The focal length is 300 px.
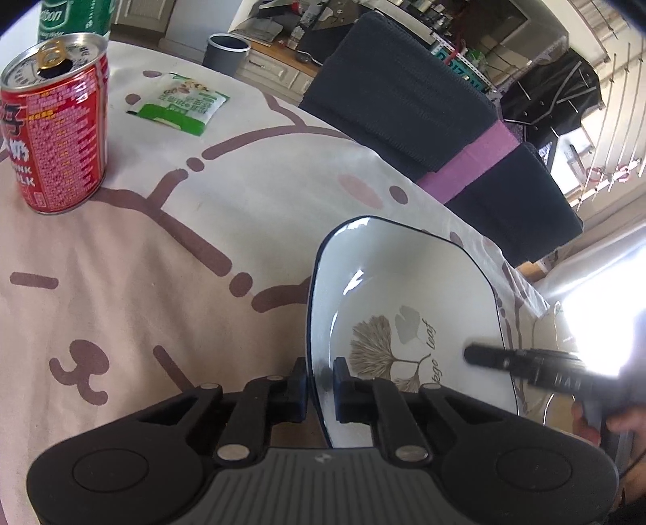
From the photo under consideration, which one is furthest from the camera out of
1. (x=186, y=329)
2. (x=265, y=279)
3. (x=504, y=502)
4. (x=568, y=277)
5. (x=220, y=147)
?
(x=568, y=277)

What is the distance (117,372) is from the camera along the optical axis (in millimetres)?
124

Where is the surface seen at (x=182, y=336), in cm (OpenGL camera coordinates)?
(-7.4, -2.2, -14.8)

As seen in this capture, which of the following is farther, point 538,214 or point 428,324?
point 538,214

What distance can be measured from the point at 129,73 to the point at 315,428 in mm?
342

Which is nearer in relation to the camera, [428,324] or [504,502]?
[504,502]

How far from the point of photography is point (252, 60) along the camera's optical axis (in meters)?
1.300

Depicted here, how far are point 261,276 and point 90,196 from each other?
12.7cm

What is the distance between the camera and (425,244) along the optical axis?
0.208 m

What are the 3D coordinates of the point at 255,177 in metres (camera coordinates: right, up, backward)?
(-0.050, 0.088, -0.213)

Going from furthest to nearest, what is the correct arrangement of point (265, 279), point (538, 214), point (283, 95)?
point (283, 95) → point (538, 214) → point (265, 279)

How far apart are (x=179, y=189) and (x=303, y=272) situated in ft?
0.338

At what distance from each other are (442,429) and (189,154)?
226 millimetres

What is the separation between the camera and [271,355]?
170 mm

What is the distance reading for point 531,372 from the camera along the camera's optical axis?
18.2 cm

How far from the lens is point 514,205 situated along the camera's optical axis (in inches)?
29.34

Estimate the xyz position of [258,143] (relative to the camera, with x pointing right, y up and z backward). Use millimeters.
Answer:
(-53, 127, -228)

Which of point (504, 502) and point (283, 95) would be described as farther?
point (283, 95)

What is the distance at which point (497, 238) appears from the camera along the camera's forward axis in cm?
86.5

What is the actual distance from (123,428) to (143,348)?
0.085m

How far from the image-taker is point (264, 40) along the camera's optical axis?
128.1cm

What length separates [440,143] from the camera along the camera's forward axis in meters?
0.617

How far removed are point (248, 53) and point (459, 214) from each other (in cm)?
145.1
